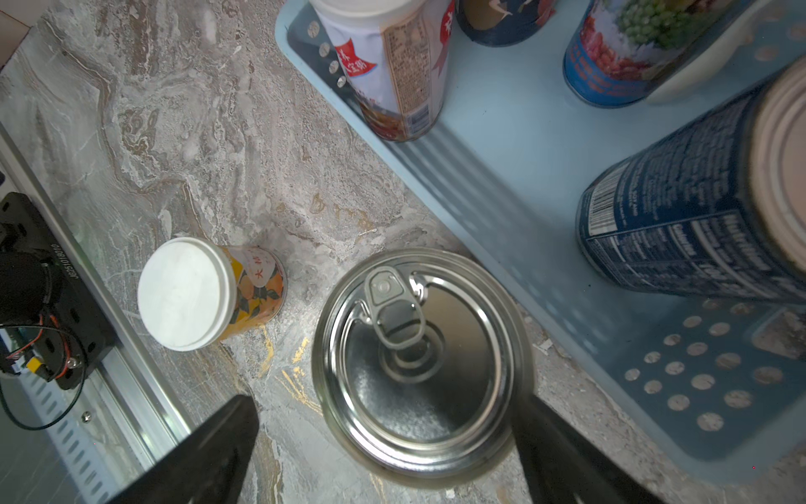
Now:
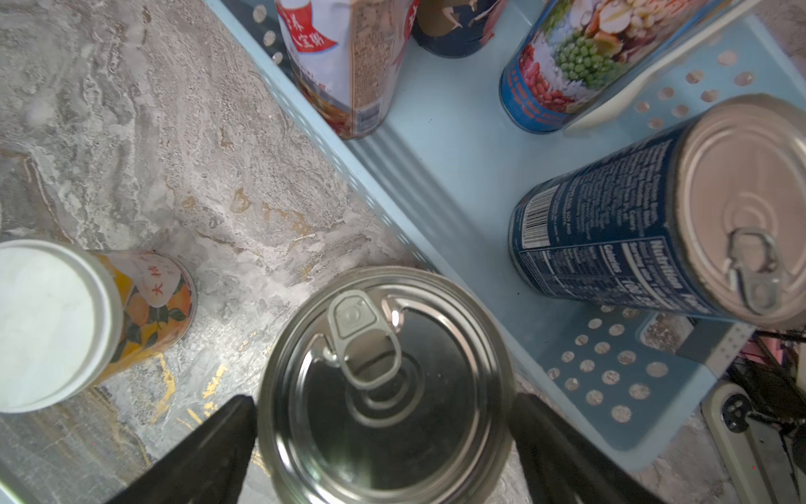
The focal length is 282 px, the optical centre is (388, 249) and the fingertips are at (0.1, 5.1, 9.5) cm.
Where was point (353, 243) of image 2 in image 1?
[410, 236]
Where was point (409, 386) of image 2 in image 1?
[433, 352]
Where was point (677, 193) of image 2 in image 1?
[751, 158]
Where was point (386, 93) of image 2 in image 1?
[433, 94]
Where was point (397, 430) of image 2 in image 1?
[422, 388]
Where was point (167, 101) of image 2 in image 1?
[265, 130]
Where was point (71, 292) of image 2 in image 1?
[207, 272]
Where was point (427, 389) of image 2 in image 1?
[448, 357]
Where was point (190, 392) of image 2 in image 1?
[283, 357]
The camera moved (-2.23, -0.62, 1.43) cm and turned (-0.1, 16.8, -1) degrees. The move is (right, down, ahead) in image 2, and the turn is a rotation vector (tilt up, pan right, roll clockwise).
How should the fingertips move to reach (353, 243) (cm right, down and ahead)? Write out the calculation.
Same point in image 1: (410, 236)
Lens distortion: small
With the camera's turn undone = (410, 236) rotated by (0.1, -16.8, 1) degrees = (327, 235)
Parallax in x = 327 - 353 = -26 px
Pixels from centre = 327 - 388 = -61 px
Depth = (focal length * move right - pixels from centre * move ahead) / parallax = (282 * (-2.23) - (-61) * 1.43) / (-26) = (-628.86 - (-87.23)) / (-26) = -541.63 / (-26) = 20.8 cm
Right of the camera = (x - centre x) * depth / focal length = (353 - 388) * 20.8 / 282 = -2.6 cm
Down from the camera = (y - centre y) * depth / focal length = (243 - 249) * 20.8 / 282 = -0.4 cm
Offset = (right, down, depth) - fingertips = (-2.6, -0.4, 20.8) - (0.1, 5.1, 9.5) = (-2.7, -5.5, 11.3) cm
Between the fingers? no
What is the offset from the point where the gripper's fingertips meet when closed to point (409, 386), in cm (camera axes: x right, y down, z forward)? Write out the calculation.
Same point in image 1: (433, 352)
Lens distortion: small
With the camera's turn undone = (433, 352) rotated by (0.1, -16.8, 1) degrees = (348, 351)
Parallax in x = 348 - 409 = -61 px
Pixels from centre = 348 - 388 = -40 px
Depth = (focal length * move right - pixels from centre * move ahead) / parallax = (282 * (-2.23) - (-40) * 1.43) / (-61) = (-628.86 - (-57.2)) / (-61) = -571.66 / (-61) = 9.4 cm
Right of the camera ~ 0.7 cm
Down from the camera ~ 4.3 cm
Offset = (right, down, depth) - fingertips = (0.7, 4.3, 9.4) - (0.1, 5.1, 9.5) = (0.6, -0.8, -0.1) cm
Between the fingers? yes
